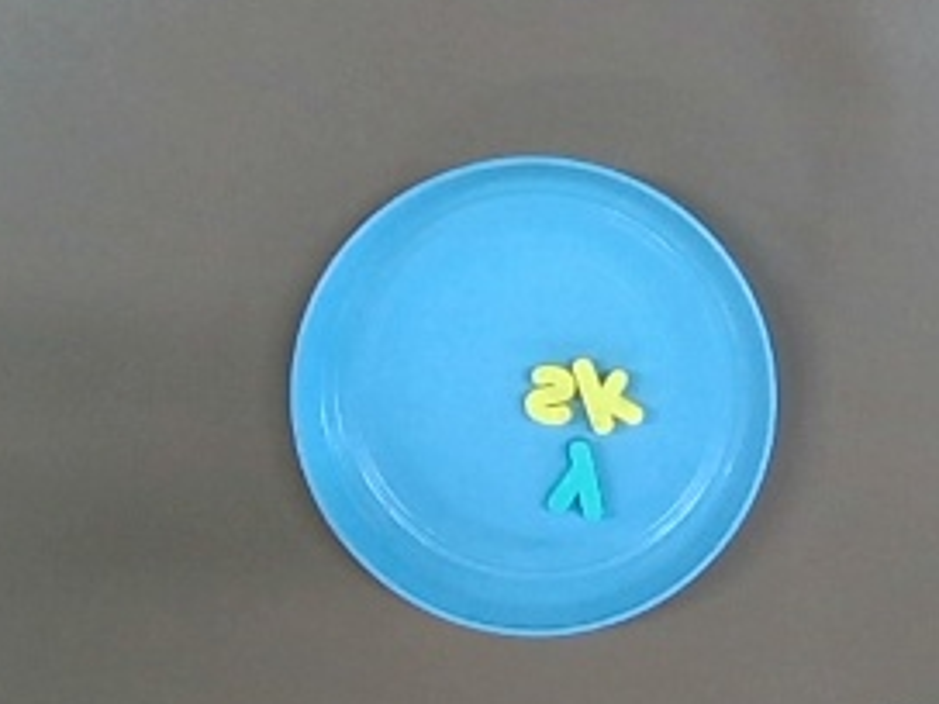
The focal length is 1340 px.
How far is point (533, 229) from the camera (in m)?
0.557
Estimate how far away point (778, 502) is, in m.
0.569
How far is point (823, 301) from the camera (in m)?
0.562
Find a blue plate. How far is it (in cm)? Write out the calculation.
Position in the image: (554, 519)
Endpoints: (291, 396), (775, 396)
Size in the image = 775 - 291 = 484 px
Real size ≈ 19.8 cm
Distance from the camera = focal length · real size / size in the image = 1340 · 19.8 / 484 = 54.8 cm
